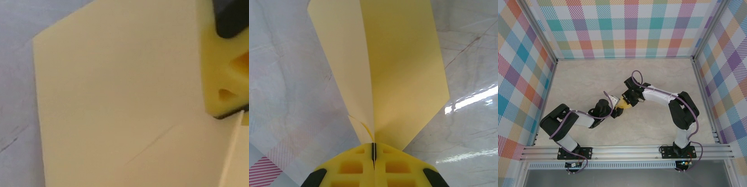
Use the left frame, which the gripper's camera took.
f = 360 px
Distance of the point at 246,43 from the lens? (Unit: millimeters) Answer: 65 mm
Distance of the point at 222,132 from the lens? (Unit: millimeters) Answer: 99 mm
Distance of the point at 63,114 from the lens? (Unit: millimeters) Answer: 160 mm
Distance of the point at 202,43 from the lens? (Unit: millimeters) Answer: 70 mm
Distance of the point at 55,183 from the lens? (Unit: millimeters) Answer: 142 mm
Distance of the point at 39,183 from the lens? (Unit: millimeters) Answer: 143 mm
